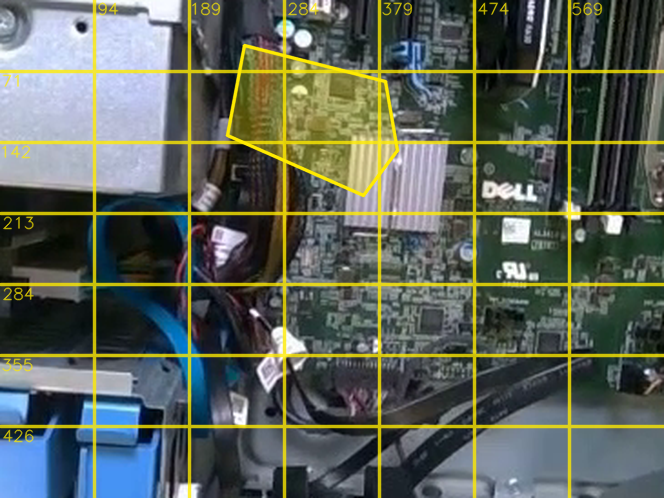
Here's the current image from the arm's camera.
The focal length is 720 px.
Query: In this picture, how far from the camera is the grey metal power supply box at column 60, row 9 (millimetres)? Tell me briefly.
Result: Around 176mm.
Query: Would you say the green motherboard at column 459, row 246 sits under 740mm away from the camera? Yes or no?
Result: yes
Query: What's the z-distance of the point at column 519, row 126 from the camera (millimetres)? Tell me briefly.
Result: Maybe 337mm.
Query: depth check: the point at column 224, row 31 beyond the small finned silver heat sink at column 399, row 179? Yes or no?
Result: no
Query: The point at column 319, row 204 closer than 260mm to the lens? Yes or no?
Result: no
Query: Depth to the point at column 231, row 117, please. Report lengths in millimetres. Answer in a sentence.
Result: That's 325mm.
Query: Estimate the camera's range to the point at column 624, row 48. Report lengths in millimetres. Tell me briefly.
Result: About 330mm.
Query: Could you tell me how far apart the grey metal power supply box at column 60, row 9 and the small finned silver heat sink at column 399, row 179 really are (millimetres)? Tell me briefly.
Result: Roughly 181mm in a straight line.
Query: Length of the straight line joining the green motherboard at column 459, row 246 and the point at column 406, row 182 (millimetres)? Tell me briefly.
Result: 39mm
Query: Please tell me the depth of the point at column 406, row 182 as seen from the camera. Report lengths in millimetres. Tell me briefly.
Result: Looks like 326mm.
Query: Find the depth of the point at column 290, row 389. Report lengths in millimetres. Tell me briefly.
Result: Maybe 338mm.
